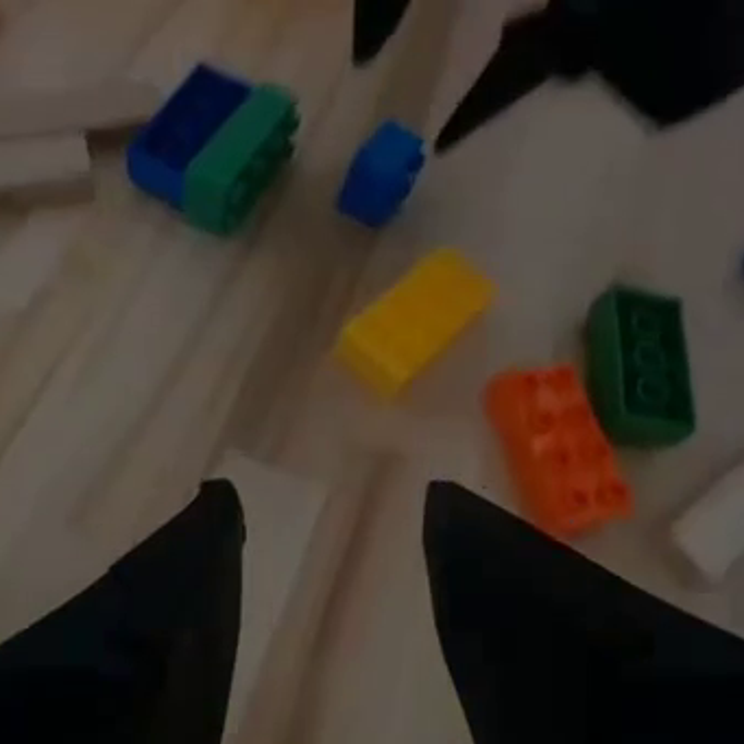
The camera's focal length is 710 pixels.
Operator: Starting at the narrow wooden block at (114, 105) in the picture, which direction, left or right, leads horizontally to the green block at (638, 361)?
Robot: Right.
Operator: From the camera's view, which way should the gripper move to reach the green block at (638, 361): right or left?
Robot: Right.
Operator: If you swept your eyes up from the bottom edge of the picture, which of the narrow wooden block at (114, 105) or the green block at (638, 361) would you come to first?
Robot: The green block.
